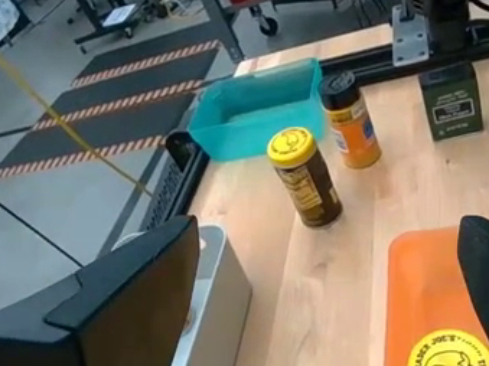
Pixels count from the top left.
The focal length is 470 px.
Once the picture is rotated 180 degrees, which would have the smaller top-origin y pixel value, the lid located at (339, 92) or the yellow-lidded jar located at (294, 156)?
the yellow-lidded jar
Relative to the lid, is the camera's pointing error a leftward one?
yes
In the camera image, with column numbers increasing rightward, does the lid have a smaller or larger column number than the gripper?
larger
